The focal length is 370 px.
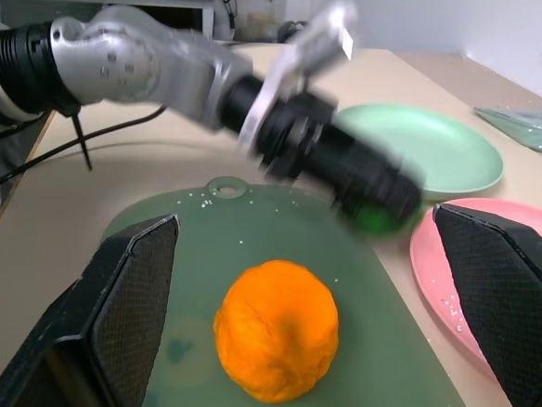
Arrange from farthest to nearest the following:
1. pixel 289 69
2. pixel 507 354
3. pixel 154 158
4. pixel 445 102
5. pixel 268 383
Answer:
pixel 445 102 > pixel 154 158 > pixel 289 69 > pixel 268 383 > pixel 507 354

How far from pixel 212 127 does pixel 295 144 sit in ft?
0.238

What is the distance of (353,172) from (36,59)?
8.64 inches

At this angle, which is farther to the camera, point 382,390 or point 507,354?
point 382,390

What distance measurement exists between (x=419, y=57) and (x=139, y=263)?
2.835 feet

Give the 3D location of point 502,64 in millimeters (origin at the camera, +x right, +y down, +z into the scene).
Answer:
(469, -281, 732)

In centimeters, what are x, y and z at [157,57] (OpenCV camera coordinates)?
(-7.5, -9.7, 24.0)

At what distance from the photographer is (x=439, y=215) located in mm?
100

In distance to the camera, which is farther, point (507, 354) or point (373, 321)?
point (373, 321)

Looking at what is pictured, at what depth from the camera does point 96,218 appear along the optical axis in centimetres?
29.7

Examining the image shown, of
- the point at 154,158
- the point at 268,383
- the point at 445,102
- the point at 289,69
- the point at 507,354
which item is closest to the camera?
the point at 507,354

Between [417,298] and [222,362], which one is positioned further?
[417,298]

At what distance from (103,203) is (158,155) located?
0.088 metres

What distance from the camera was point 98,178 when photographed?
1.114ft

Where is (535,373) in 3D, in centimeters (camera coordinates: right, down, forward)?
(4.8, 3.1, 6.5)

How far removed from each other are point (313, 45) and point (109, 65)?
132mm

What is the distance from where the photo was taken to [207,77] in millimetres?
251

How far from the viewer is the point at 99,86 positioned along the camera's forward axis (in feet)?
0.810

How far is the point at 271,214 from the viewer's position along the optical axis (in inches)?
12.54

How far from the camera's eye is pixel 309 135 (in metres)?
0.239

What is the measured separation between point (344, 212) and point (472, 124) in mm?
372

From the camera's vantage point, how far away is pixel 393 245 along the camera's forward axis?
30.7 centimetres

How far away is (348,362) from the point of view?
223mm
